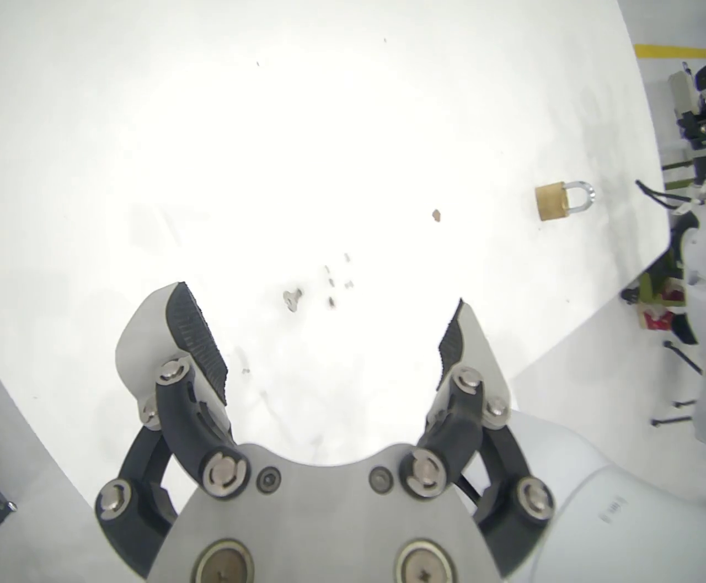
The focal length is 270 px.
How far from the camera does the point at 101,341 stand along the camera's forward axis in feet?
0.627

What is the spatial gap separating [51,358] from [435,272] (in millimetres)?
351

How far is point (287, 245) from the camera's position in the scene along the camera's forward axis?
0.772 ft

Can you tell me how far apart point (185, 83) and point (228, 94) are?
0.033m

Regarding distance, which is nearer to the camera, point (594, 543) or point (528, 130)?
point (594, 543)

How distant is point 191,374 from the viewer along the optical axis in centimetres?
8.3

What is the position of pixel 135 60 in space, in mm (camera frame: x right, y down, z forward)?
(-153, -180, 184)

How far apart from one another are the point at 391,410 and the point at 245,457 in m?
0.259

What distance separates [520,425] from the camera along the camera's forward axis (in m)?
0.399

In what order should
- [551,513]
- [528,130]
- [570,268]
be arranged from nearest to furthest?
[551,513] < [528,130] < [570,268]

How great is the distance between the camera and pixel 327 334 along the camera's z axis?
0.255 metres

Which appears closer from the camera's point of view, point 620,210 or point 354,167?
point 354,167

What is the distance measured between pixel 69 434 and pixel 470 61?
0.538 metres

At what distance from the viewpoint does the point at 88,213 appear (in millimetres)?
183

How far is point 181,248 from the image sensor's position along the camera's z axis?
0.676 ft

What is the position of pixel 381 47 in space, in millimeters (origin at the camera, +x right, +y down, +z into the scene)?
(49, -249, 253)

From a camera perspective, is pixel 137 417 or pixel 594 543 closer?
pixel 137 417

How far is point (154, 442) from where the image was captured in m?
0.079

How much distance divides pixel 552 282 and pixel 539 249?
56mm

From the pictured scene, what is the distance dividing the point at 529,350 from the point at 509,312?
71 mm

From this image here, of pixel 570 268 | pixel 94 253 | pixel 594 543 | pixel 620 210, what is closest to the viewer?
pixel 94 253

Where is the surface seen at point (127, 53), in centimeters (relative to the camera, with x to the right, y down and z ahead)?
(-15.9, -18.5, 18.1)

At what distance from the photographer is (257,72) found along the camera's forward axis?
8.51 inches
